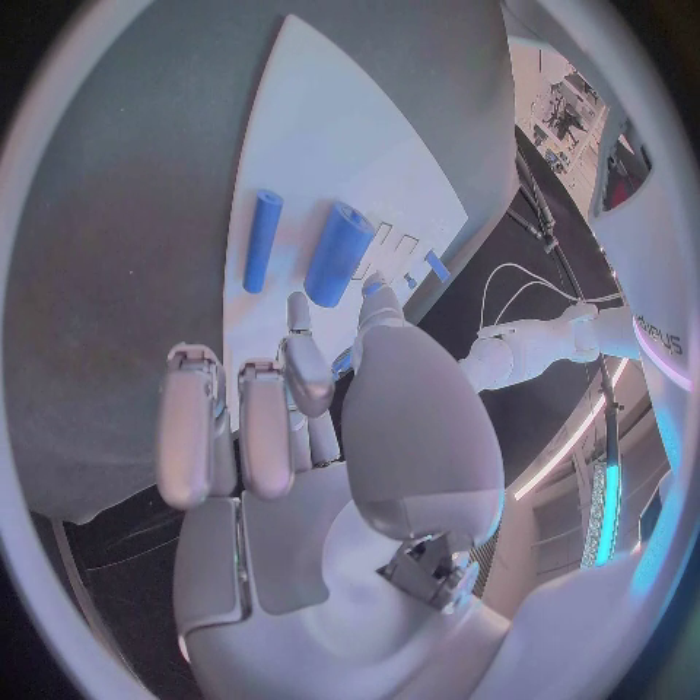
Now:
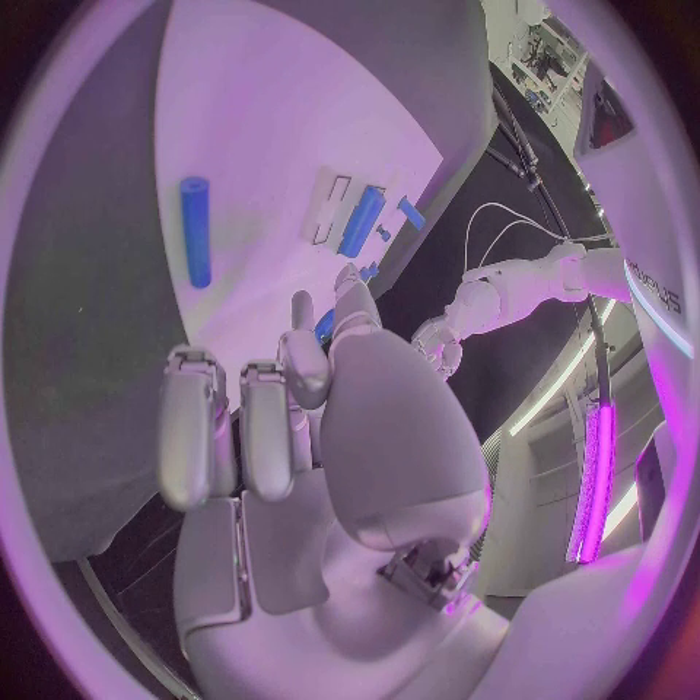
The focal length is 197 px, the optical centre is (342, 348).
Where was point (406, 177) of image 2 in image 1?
[435, 231]
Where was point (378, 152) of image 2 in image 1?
[415, 206]
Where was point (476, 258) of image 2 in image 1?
[492, 316]
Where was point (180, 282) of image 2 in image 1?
[231, 282]
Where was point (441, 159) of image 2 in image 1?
[466, 218]
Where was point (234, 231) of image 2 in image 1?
[289, 249]
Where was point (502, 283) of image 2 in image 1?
[515, 341]
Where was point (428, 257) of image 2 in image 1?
[445, 311]
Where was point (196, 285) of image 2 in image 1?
[247, 289]
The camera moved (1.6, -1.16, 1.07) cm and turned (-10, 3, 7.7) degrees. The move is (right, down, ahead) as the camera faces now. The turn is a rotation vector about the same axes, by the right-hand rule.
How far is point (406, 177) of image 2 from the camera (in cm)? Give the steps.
Same point in image 1: (435, 231)
Lens distortion: too large to triangulate
Depth by eye ≈ 21.4 cm
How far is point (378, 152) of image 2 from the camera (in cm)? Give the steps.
Same point in image 1: (415, 206)
Lens distortion: too large to triangulate
Depth by eye ≈ 14.7 cm
